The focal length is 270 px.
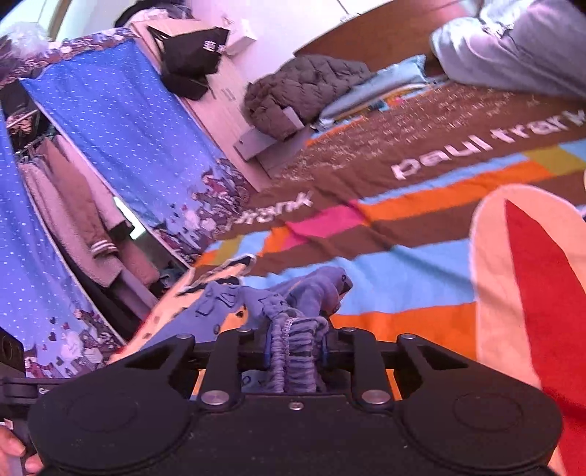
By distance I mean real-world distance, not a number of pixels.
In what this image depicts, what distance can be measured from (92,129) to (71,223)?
0.400 m

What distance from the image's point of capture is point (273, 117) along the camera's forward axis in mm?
1244

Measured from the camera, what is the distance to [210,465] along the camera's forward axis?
0.117ft

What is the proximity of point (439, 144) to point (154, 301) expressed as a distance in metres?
1.021

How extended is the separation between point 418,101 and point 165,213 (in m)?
1.018

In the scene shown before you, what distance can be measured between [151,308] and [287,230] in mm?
725

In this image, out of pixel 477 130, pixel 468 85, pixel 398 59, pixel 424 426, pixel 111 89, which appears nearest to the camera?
pixel 424 426

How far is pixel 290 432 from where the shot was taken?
46mm

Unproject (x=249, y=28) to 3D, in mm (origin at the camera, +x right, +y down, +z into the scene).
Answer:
(-330, -1588, 1432)

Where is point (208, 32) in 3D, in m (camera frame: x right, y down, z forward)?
(-0.451, -1.127, 1.009)

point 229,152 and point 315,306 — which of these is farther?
point 229,152

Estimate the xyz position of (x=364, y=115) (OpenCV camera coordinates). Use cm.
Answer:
(30.9, -62.4, 110.6)

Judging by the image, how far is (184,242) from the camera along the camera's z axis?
3.242 ft

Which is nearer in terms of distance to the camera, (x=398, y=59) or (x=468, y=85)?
(x=468, y=85)

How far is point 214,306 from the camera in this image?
0.190 metres

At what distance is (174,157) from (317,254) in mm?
972

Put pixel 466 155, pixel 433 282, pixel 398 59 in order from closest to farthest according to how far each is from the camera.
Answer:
pixel 433 282
pixel 466 155
pixel 398 59

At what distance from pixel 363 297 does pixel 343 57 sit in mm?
1672

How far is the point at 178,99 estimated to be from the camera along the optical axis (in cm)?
113.5

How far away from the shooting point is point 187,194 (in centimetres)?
105.4

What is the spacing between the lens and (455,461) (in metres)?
0.032

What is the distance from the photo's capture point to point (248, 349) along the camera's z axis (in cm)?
9.1

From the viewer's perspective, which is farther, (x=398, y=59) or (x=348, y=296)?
(x=398, y=59)
